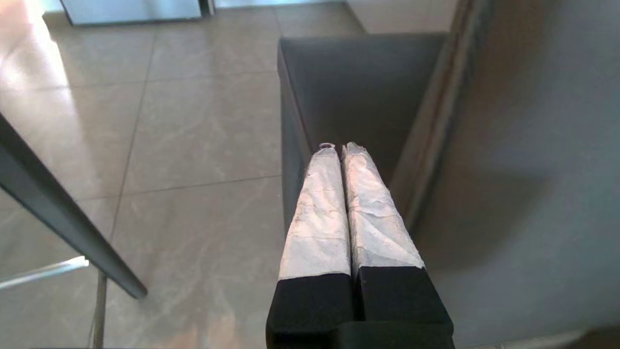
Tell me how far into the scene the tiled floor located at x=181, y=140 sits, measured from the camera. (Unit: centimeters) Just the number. 112.2
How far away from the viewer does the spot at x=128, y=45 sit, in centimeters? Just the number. 152.3
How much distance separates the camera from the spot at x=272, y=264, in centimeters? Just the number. 83.6
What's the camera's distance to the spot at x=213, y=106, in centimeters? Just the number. 125.7
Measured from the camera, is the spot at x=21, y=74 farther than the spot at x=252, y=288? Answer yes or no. yes
